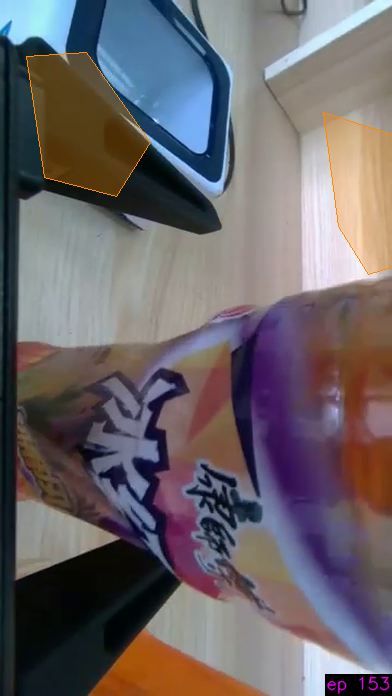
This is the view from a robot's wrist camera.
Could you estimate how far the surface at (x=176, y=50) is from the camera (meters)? 0.189 meters.
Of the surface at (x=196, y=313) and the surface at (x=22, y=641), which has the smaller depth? The surface at (x=22, y=641).
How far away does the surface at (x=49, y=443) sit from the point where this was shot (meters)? 0.086 meters.
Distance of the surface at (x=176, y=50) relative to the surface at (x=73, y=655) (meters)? 0.251 meters.
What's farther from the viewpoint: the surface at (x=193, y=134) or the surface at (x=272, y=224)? The surface at (x=272, y=224).
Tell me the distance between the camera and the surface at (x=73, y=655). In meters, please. 0.068 meters.
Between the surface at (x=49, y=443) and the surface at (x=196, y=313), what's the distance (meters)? 0.209 meters.
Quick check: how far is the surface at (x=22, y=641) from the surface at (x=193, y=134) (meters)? 0.212 meters.
